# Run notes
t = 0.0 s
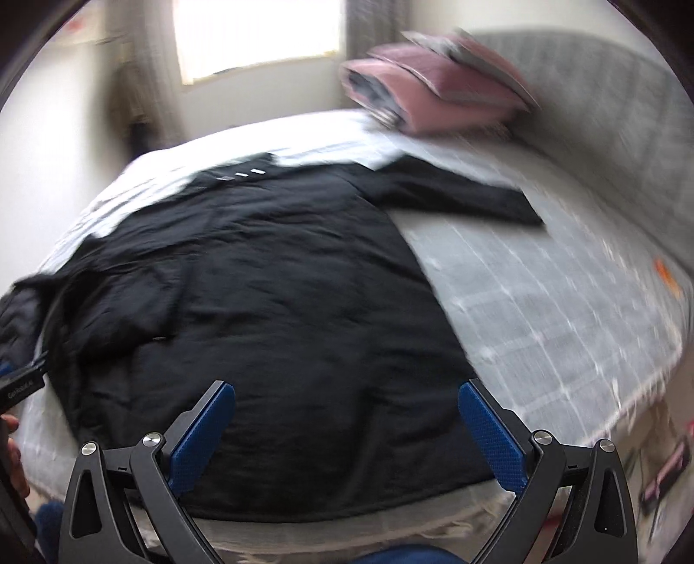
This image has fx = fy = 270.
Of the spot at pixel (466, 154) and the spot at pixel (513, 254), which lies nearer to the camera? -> The spot at pixel (513, 254)
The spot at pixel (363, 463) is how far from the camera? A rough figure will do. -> 17 centimetres
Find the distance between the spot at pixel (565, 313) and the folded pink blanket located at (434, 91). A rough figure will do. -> 80 centimetres
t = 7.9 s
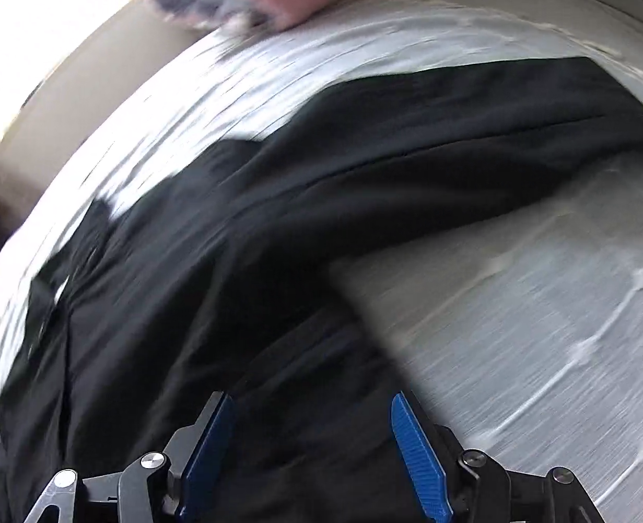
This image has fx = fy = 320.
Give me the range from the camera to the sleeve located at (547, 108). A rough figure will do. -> 20 centimetres
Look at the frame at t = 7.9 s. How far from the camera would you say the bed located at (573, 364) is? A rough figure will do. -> 13 centimetres
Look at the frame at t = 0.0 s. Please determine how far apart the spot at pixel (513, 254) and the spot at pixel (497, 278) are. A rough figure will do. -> 8 centimetres
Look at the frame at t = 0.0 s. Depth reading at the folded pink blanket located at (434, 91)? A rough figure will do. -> 64 centimetres
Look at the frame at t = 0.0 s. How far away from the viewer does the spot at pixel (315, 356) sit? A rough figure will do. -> 23 centimetres
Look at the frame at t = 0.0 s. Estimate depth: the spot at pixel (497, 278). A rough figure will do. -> 32 centimetres
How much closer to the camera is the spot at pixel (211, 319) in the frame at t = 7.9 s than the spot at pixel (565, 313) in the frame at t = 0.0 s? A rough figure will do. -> 7 centimetres
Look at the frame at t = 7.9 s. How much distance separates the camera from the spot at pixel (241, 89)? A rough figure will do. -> 47 centimetres
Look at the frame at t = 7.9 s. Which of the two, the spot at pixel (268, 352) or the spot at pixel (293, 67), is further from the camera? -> The spot at pixel (293, 67)
